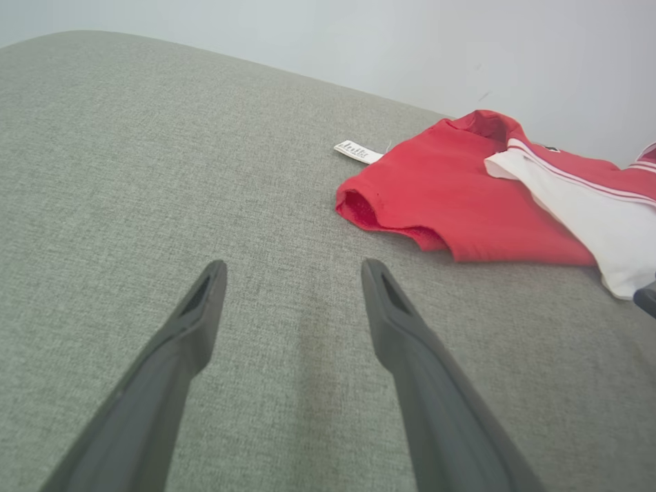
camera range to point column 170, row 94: 25.8 cm
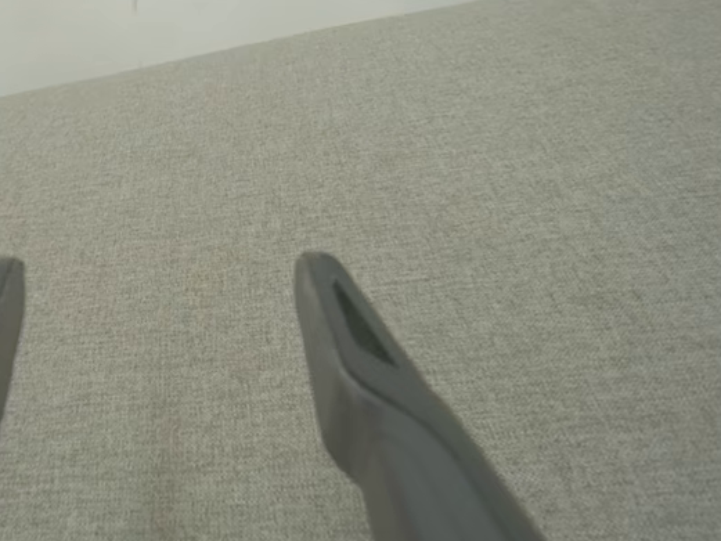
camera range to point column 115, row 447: 17.8 cm
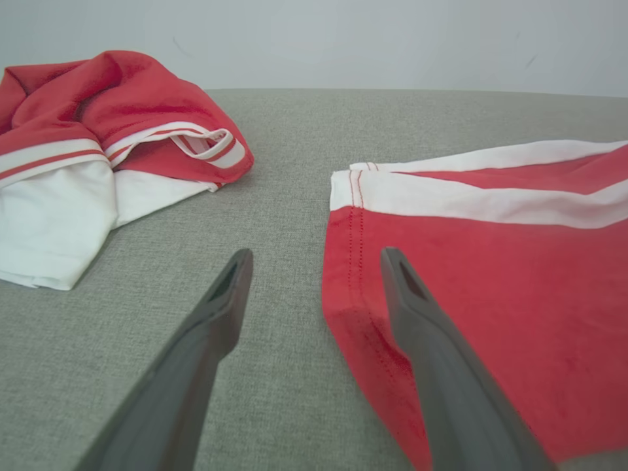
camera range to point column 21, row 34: 55.5 cm
